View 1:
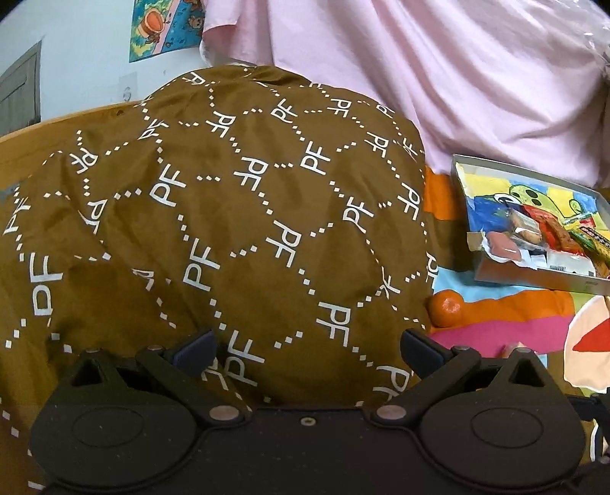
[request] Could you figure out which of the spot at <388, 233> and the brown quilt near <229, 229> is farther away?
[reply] The more distant is the spot at <388, 233>.
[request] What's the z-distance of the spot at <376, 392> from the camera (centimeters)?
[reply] Maybe 15.7 cm.
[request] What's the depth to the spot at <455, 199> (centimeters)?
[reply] Close to 36.3 cm.
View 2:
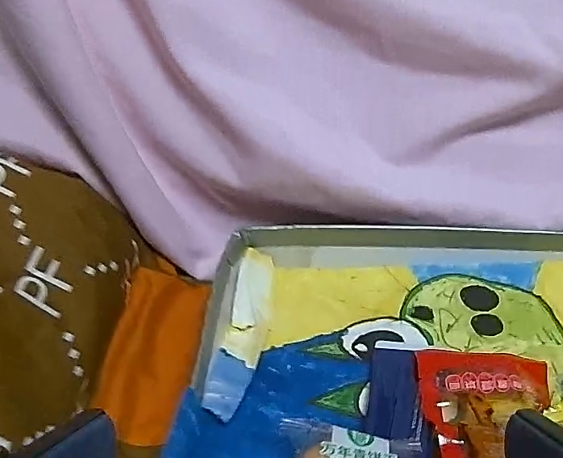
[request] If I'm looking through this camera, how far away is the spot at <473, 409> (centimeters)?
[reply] It's 27.9 cm away.
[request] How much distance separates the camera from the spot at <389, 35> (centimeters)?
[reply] Around 38.2 cm.
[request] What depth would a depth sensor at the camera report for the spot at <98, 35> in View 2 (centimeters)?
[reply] 36.5 cm from the camera.
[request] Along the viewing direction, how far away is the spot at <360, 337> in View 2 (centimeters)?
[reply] Approximately 35.0 cm.
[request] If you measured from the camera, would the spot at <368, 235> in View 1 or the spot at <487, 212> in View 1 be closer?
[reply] It's the spot at <368, 235> in View 1.
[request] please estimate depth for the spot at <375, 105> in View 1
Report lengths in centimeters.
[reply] That's 32.5 cm.
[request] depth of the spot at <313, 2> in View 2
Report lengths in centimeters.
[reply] It's 37.9 cm away.
